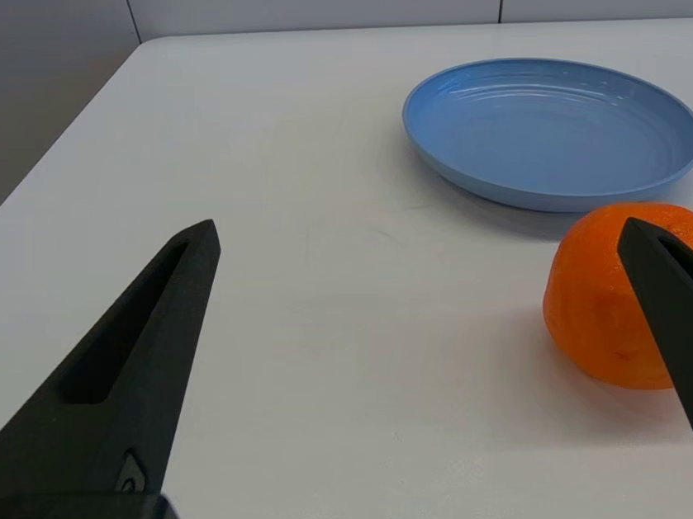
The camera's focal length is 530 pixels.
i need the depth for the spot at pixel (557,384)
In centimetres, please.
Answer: Roughly 23.2 cm.
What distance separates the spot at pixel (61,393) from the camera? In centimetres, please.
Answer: Roughly 7.7 cm.
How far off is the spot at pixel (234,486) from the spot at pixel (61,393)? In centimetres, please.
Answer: Roughly 15.2 cm.
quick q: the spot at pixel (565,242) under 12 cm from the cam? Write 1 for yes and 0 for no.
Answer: 0
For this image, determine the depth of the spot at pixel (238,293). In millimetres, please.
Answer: Roughly 293 mm.
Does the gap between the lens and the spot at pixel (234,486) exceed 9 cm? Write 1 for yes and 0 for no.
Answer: 1
